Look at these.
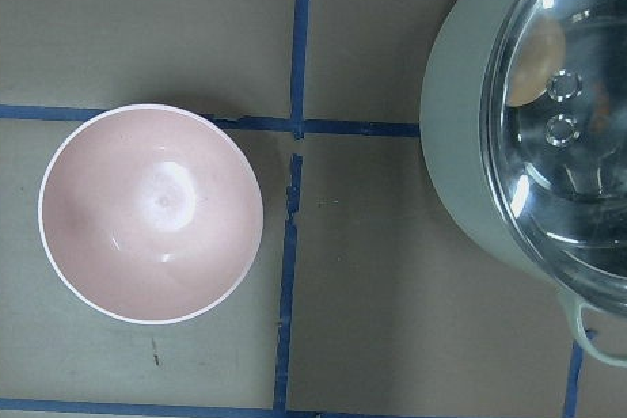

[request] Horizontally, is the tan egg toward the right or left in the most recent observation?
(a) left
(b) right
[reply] b
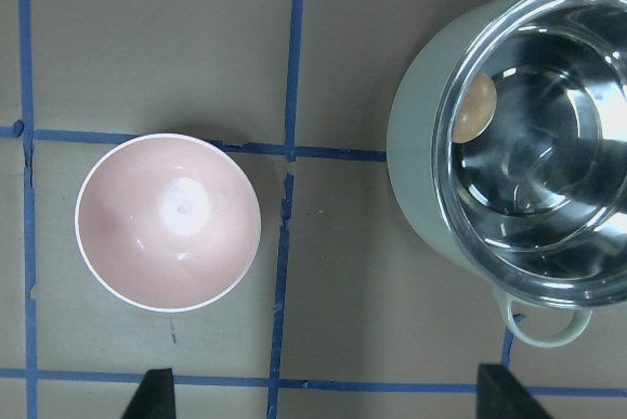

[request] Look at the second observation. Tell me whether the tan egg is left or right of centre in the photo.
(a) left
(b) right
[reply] b
